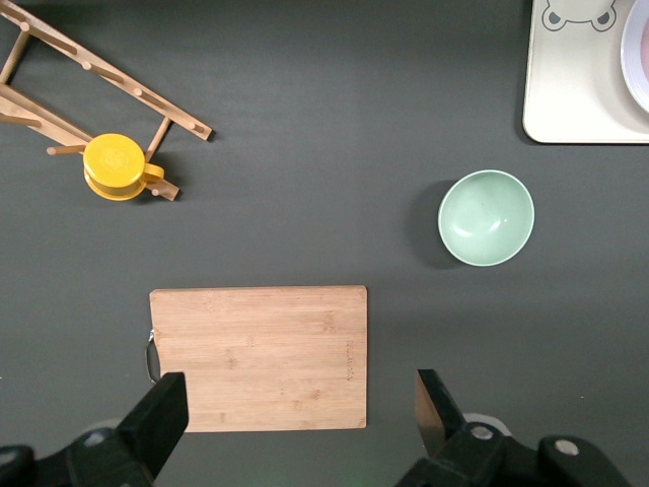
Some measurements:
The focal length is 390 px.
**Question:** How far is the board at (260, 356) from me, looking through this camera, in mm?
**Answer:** 614 millimeters

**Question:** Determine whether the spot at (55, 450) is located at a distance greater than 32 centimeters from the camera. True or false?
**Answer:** True

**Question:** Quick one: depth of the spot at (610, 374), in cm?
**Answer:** 64.7 centimeters

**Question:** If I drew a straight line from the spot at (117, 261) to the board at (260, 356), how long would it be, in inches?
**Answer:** 10.3 inches

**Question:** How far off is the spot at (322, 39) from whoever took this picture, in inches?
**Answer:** 21.5 inches

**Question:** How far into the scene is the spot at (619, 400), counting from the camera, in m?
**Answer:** 0.656 meters

